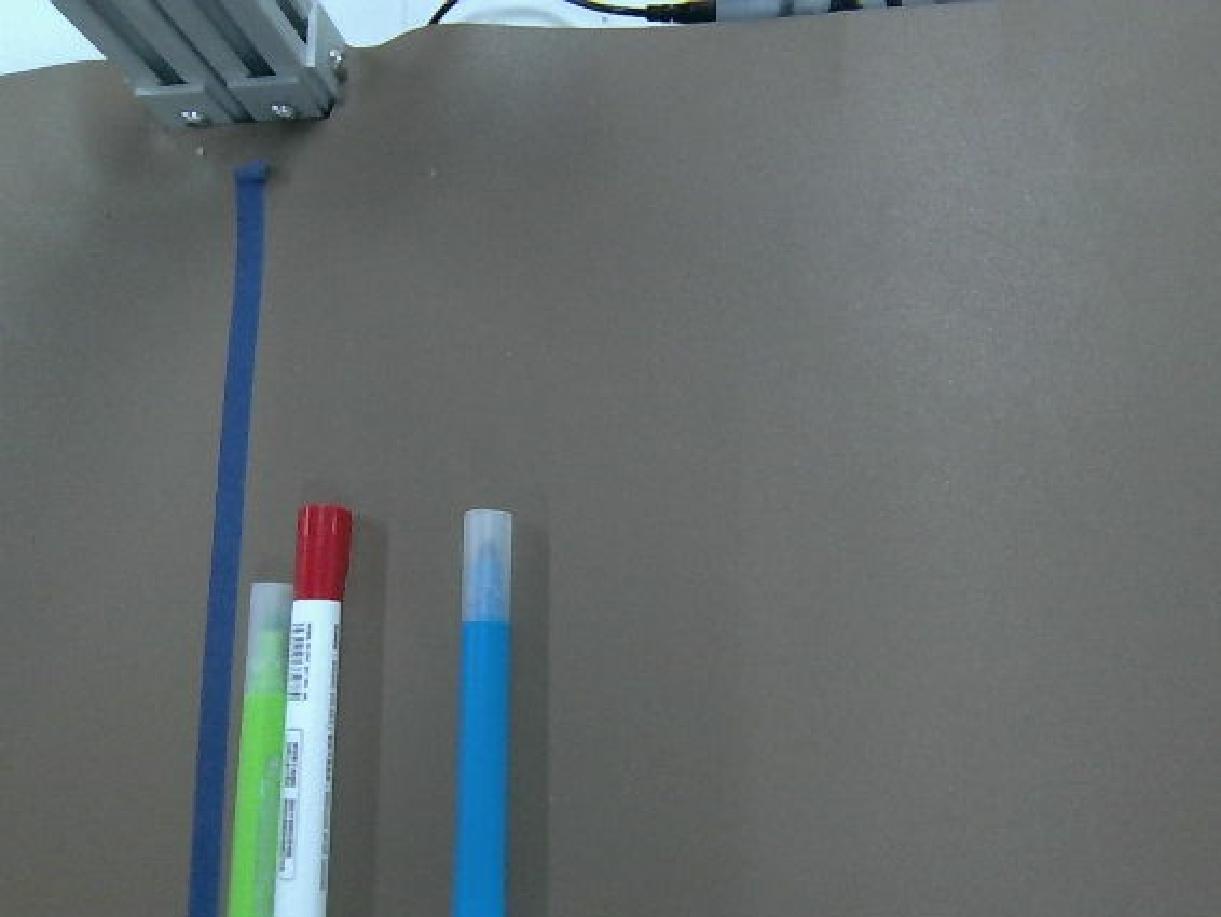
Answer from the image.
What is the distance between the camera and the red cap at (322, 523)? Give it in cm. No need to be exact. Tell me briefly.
The depth is 32 cm.
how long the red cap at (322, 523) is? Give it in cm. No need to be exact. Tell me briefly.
Probably 3 cm.
